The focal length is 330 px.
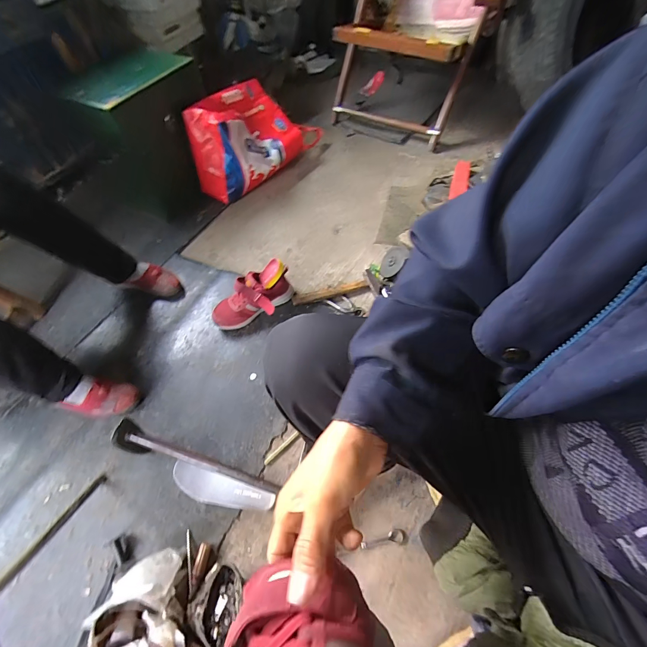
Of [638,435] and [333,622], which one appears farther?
[333,622]

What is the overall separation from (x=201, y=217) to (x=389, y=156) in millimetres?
618

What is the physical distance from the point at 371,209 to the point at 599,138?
0.893 m

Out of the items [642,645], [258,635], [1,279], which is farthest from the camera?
[1,279]

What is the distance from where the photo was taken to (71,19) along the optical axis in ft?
2.871

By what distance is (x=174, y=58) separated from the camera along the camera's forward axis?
0.848 meters

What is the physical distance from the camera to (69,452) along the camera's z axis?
0.705 m

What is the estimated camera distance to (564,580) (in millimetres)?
299

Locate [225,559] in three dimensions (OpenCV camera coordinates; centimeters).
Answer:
(-18.0, 43.2, 61.4)

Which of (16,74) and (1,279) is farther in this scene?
(1,279)

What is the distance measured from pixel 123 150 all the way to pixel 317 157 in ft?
1.894

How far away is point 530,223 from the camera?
0.219 m

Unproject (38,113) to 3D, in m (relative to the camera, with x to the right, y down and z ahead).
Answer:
(-0.799, -0.590, 0.940)

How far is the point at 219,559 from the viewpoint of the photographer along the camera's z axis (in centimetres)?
61.4

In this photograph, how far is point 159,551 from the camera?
598 millimetres

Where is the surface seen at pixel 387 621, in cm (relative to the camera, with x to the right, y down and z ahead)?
(10.5, 48.9, 54.9)

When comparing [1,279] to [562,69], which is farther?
[1,279]

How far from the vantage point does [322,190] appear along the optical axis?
105.6cm

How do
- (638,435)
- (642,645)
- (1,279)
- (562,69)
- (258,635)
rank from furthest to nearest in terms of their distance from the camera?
(1,279), (562,69), (642,645), (258,635), (638,435)

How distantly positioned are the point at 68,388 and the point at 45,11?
919mm

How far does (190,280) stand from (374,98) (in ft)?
2.593

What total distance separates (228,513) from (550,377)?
2.086 ft

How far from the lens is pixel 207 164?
0.970 m
